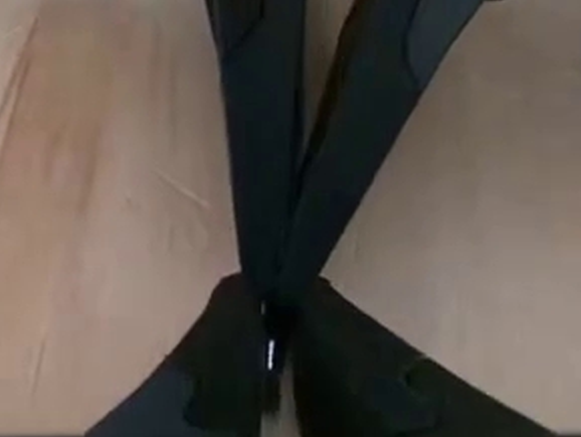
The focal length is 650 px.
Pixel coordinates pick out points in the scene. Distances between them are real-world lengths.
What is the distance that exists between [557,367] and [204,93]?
0.086m

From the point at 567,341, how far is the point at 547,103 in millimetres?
53

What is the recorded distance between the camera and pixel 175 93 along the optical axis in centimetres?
13.7

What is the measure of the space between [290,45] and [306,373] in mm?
44

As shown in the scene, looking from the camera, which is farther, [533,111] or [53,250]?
[533,111]

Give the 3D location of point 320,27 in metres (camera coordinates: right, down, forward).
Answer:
(0.006, -0.043, 0.146)

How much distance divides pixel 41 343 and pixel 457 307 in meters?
0.076

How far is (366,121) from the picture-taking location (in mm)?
86

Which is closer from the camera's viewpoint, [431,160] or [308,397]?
[308,397]

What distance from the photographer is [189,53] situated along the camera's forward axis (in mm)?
142

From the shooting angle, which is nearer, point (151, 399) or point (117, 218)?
point (151, 399)

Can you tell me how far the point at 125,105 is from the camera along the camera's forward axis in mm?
135

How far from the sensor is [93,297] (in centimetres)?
11.5

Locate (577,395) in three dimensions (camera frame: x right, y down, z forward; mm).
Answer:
(50, 31, 121)

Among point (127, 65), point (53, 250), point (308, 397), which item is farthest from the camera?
point (127, 65)

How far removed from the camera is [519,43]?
15.4 centimetres

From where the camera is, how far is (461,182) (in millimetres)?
137

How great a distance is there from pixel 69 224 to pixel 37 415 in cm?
3.6

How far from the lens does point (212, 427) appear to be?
61 mm

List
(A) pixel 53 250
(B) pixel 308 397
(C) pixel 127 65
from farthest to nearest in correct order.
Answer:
1. (C) pixel 127 65
2. (A) pixel 53 250
3. (B) pixel 308 397

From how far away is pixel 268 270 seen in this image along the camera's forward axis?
9.5 cm

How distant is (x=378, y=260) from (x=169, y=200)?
4.2cm

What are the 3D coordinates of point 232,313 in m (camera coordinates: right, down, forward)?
(-0.008, 0.013, 0.090)
